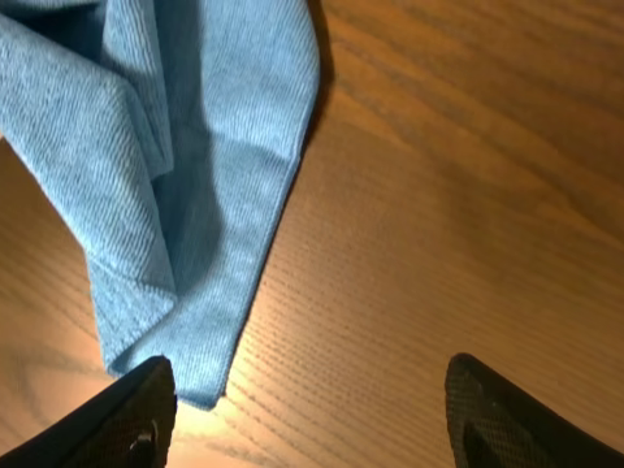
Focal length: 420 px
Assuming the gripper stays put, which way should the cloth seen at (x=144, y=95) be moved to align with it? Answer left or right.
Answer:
right
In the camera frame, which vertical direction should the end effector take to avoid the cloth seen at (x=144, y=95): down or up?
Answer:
down
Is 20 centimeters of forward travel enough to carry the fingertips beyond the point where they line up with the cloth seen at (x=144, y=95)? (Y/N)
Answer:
Y
